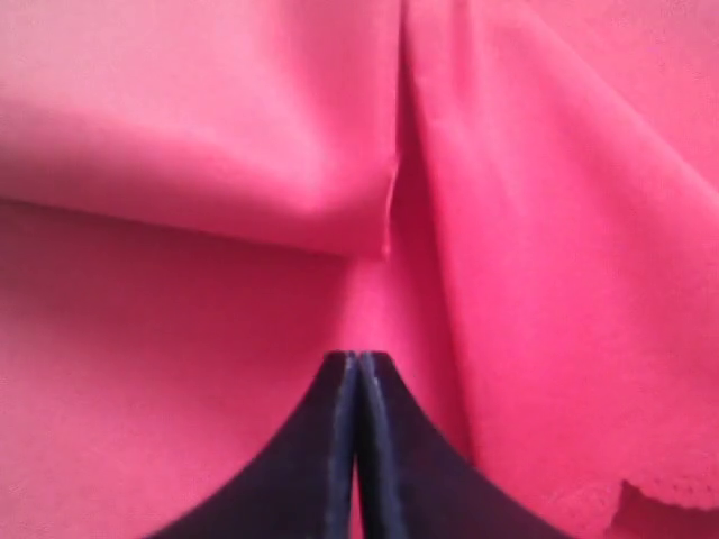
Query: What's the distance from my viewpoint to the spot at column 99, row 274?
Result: Depth: 16.6 cm.
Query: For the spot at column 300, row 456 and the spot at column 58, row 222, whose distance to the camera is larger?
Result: The spot at column 58, row 222 is the farther one.
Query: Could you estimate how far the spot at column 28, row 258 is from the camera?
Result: Roughly 16.8 cm.
